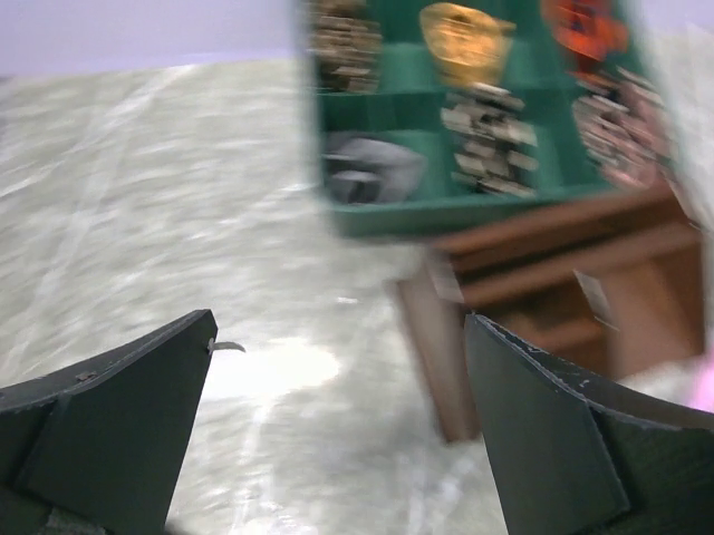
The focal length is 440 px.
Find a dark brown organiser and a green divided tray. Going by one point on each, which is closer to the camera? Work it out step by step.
Dark brown organiser: at (638, 250), depth ≈ 28.1 cm
Green divided tray: at (403, 112), depth ≈ 41.0 cm
Depths: 28.1 < 41.0
Answer: dark brown organiser
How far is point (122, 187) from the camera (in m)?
0.419
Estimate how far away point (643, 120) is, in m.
0.383
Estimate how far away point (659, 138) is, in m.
0.372
